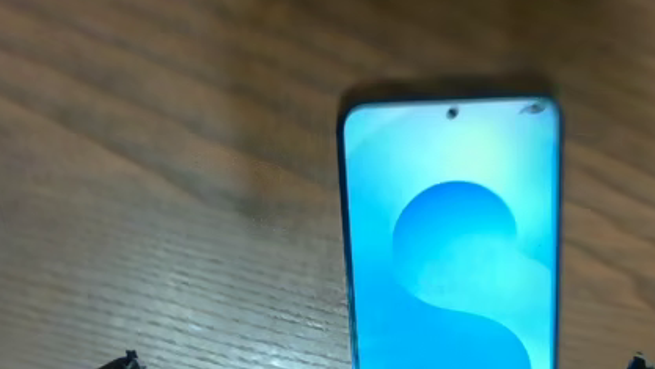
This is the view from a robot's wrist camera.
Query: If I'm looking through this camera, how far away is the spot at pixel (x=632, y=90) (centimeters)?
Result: 17.1 cm or so.
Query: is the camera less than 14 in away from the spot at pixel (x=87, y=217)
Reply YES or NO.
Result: YES
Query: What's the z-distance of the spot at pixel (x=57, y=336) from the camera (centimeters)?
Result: Around 18.1 cm.
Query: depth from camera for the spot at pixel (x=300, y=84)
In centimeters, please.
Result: It's roughly 17.0 cm from the lens.
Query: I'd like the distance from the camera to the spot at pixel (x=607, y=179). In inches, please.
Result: About 6.9 in.
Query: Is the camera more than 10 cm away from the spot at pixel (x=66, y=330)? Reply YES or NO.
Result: YES
